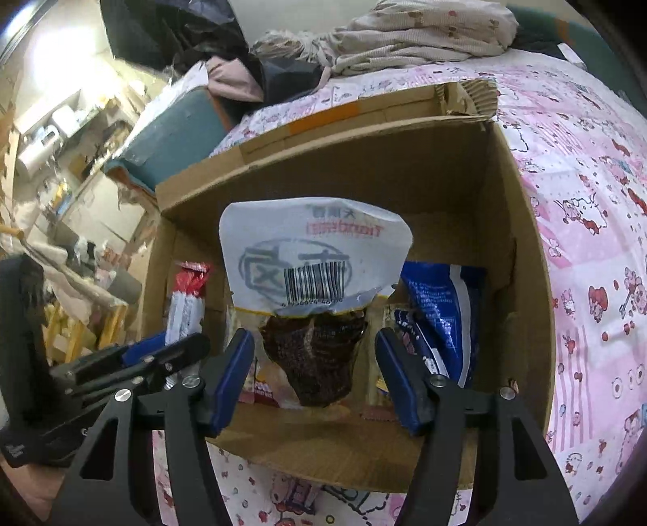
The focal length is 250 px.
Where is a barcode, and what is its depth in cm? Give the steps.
Position in the image: (311, 274)
Edges: (285, 286), (344, 281)
Size in the image = √((344 − 285)² + (286 − 281)²) = 59 px
Real size ≈ 2.5 cm
Distance from the camera = focal length × real size / size in the image = 250 × 2.5 / 59 = 10.6 cm
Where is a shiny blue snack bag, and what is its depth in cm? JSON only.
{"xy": [440, 315], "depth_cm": 14.0}
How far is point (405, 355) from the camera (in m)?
0.091
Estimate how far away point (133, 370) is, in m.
0.103
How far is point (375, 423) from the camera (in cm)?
15.9
